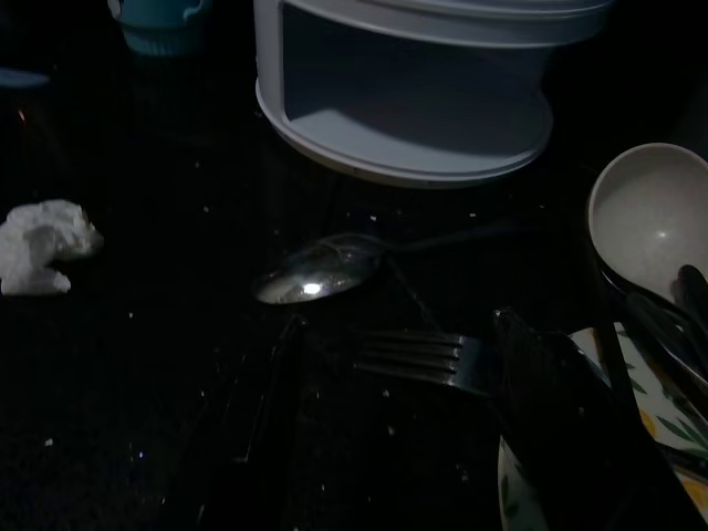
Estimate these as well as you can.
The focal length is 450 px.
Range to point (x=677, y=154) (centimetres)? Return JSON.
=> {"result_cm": 23.8}
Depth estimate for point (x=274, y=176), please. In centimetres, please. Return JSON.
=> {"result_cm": 28.3}
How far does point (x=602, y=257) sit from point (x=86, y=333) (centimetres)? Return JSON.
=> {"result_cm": 25.7}
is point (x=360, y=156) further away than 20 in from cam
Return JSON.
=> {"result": false}
